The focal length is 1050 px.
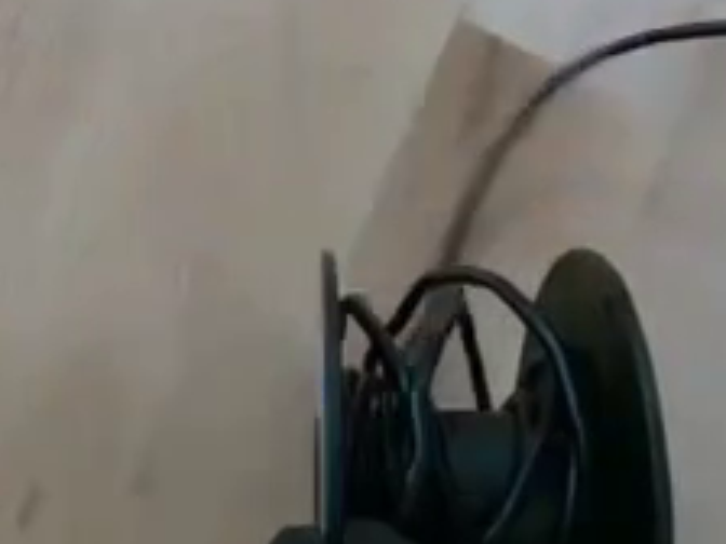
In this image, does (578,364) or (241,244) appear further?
(241,244)

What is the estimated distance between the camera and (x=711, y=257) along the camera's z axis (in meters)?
0.203

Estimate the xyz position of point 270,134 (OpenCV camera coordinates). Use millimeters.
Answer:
(-16, -23, 182)

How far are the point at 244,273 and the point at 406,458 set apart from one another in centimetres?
5.1

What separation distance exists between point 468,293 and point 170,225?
5.3 centimetres

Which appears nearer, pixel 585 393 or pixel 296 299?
pixel 585 393

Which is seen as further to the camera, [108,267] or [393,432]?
[108,267]

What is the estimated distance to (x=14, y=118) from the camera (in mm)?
170

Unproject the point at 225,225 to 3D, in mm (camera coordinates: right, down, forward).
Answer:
(-24, -8, 178)

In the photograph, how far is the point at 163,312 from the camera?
0.566 ft

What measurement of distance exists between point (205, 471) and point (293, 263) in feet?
0.125

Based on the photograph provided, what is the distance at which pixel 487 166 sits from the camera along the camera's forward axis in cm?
19.3

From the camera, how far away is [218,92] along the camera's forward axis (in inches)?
7.12

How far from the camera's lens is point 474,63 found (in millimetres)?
195

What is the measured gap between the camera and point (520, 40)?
0.650 feet

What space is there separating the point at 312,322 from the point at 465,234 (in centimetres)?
3.2

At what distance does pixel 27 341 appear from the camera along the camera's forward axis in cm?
16.5
